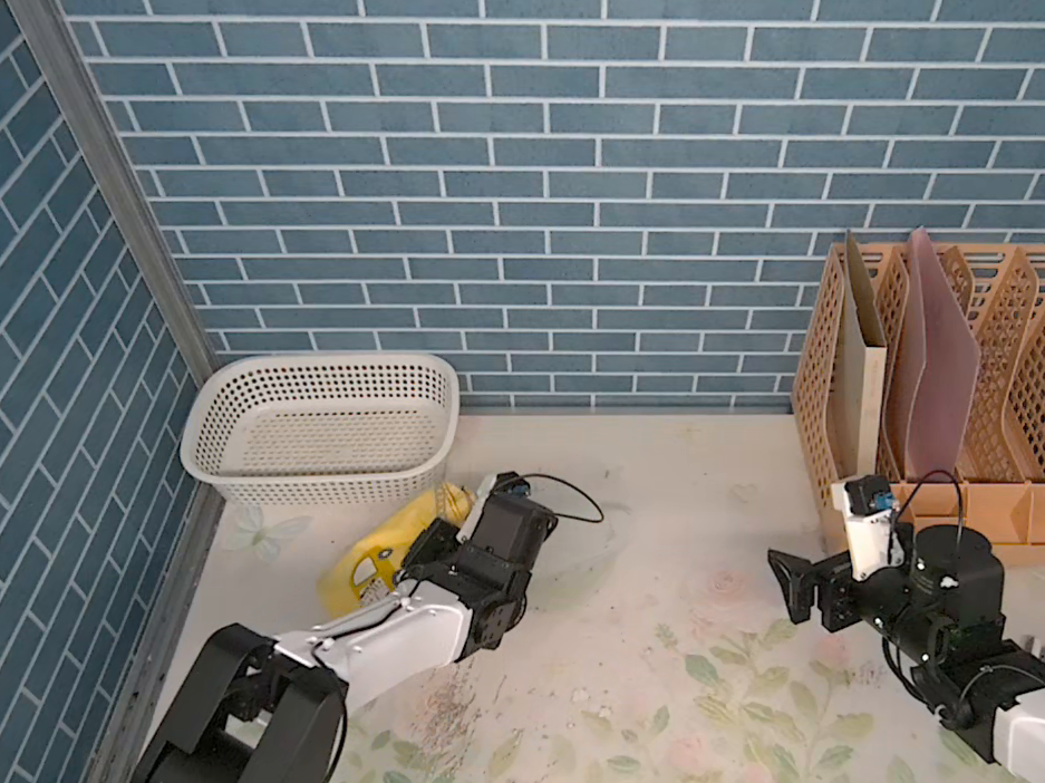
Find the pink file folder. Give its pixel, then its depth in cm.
(935, 355), 93.7 cm
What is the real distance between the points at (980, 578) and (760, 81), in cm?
58.6
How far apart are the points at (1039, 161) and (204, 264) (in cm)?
104.1
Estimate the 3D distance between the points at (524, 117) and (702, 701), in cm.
69.1
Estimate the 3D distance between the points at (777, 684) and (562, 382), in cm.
54.2
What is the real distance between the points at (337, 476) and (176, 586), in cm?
26.9
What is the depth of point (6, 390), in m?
0.79
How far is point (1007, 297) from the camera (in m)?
1.08
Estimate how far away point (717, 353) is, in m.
1.19
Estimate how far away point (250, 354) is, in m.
1.18
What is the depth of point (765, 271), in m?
1.08
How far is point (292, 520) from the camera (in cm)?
110.0
